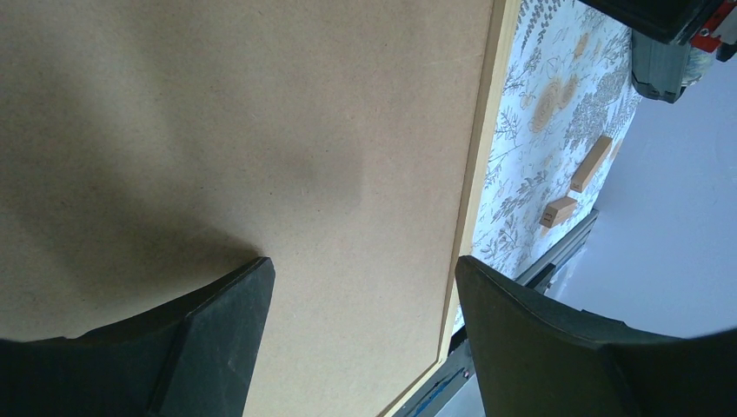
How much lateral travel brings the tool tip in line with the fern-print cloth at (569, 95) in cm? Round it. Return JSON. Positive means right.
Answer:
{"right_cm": 18}
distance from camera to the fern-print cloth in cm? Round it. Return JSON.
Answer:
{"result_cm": 33}
